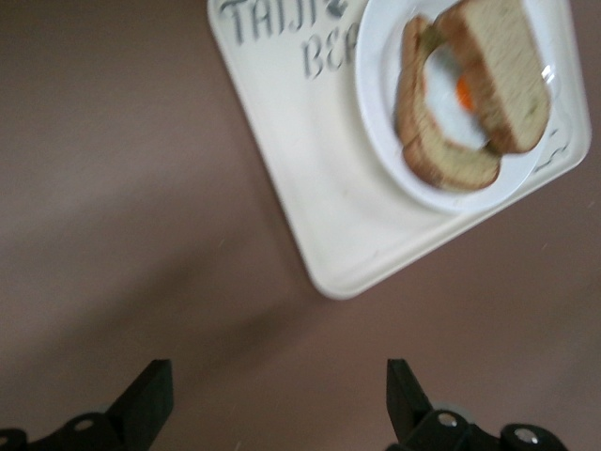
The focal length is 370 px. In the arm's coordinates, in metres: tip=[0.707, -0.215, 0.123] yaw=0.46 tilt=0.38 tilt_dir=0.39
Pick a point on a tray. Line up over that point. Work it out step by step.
Tray: pixel (319, 189)
Spot straight below the gripper: (228, 294)
Offset right in the picture ≈ 0.081 m
Offset up in the picture ≈ 0.079 m
Picture right, in the arm's axes = (cos(yaw), sin(yaw)) = (cos(0.46), sin(0.46)) = (0.896, 0.444)
Picture up, in the arm's axes = (-sin(yaw), cos(yaw)) = (-0.444, 0.896)
Move = offset right * picture right + offset up * picture up = 0.081 * (0.896, 0.444) + 0.079 * (-0.444, 0.896) = (0.037, 0.107) m
Target = tip + move = (0.707, -0.215) + (0.037, 0.107) = (0.744, -0.108) m
Distance to move = sqrt(0.037^2 + 0.107^2) = 0.113 m
Lined up already (within 0.02 m)? 0.113 >= 0.02, so no
